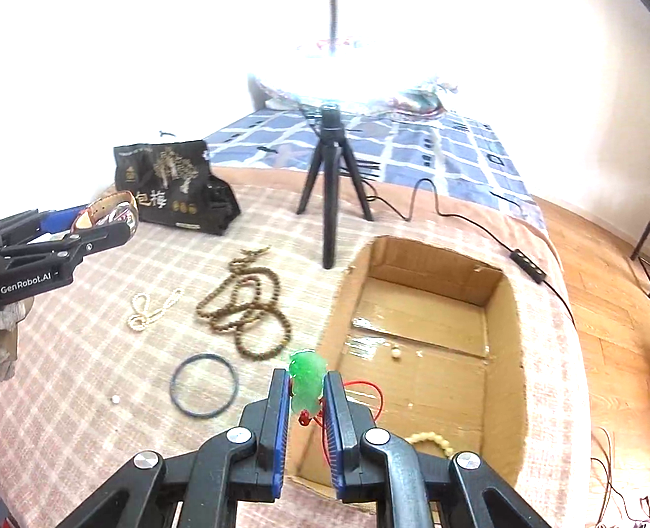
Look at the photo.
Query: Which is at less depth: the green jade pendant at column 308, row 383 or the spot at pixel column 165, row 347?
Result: green jade pendant at column 308, row 383
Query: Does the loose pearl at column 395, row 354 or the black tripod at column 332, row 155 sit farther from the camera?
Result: black tripod
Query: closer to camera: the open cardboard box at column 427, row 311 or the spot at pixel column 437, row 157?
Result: open cardboard box at column 427, row 311
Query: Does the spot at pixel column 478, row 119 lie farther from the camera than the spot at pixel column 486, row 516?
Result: yes
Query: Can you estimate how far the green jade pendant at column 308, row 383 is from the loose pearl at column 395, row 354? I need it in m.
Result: 0.192
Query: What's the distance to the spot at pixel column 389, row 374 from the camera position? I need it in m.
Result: 0.267
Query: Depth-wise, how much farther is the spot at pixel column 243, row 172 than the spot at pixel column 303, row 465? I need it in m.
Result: 0.401
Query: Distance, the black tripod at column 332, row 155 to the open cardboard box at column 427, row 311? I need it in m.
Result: 0.214
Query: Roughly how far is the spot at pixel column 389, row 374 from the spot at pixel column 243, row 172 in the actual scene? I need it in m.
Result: 0.507
